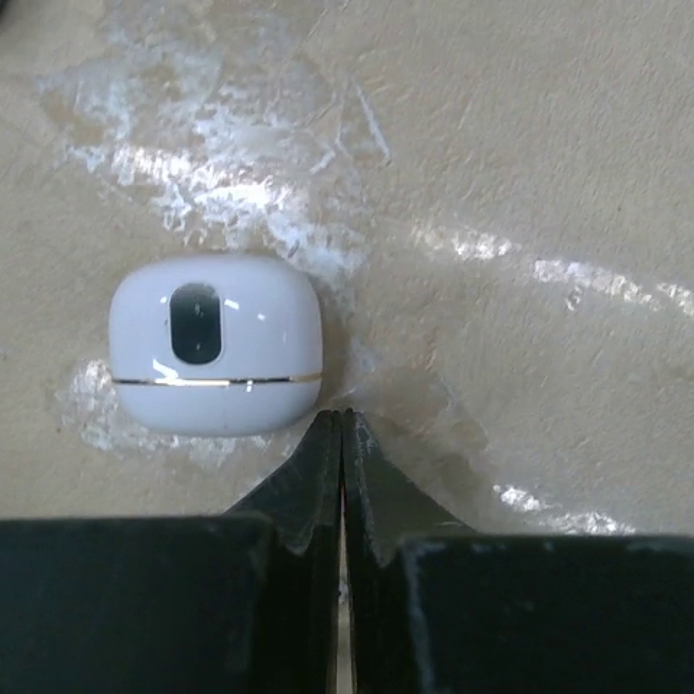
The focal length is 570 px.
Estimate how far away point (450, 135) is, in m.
0.142
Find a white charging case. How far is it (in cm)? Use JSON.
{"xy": [216, 346], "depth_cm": 13.1}
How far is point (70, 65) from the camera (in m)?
0.154
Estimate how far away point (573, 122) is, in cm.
13.8
